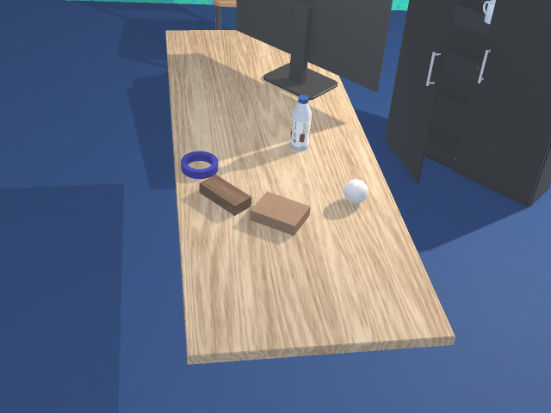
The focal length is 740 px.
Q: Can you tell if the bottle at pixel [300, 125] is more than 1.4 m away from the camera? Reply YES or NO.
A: YES
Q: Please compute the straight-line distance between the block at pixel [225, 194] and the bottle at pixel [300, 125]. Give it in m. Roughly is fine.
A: approx. 0.3 m
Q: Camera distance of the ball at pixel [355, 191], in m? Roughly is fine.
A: approx. 2.0 m
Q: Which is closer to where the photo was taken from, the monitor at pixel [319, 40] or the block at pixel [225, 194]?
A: the block
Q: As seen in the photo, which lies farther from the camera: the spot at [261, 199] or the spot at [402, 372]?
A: the spot at [402, 372]
